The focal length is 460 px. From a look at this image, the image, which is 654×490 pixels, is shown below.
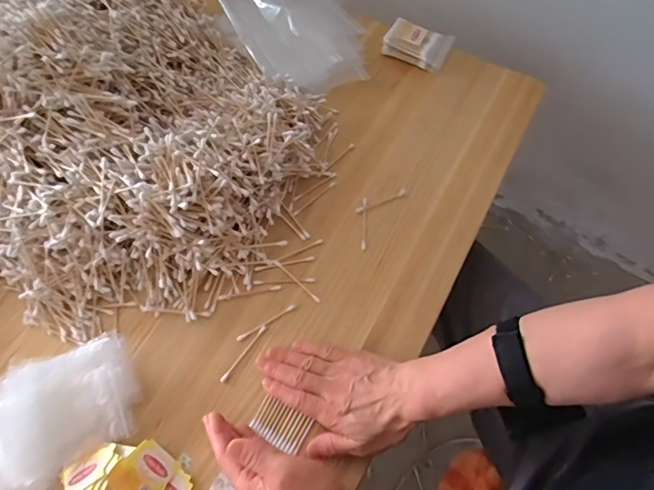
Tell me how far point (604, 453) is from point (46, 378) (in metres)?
0.494

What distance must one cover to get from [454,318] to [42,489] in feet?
1.439

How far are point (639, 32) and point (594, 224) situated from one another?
441mm

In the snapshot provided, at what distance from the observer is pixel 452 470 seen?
536 millimetres

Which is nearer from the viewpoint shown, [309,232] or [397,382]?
[397,382]

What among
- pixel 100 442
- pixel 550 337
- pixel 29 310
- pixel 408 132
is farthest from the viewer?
pixel 408 132

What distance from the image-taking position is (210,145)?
0.508 metres

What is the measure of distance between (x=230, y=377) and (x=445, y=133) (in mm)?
382

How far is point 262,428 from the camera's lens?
46.2cm

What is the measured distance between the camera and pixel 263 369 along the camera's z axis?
0.477 meters

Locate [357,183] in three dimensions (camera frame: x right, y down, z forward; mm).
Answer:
(38, -77, 565)

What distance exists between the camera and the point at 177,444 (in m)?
0.466

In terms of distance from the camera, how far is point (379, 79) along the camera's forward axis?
24.02 inches

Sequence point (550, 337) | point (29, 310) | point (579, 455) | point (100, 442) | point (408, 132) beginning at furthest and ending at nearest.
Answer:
point (408, 132) → point (29, 310) → point (100, 442) → point (579, 455) → point (550, 337)

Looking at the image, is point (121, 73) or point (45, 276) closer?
point (45, 276)

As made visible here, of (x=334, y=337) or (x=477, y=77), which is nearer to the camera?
(x=334, y=337)

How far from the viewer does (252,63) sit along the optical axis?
612 mm

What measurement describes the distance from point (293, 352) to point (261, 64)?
37.1cm

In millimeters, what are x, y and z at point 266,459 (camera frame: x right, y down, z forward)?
(-49, 171, 390)

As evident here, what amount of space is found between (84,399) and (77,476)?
6.5 centimetres

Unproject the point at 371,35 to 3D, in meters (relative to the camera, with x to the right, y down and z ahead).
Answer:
(0.062, -0.294, 0.622)

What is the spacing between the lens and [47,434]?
0.438 meters

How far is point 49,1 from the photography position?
0.515 meters
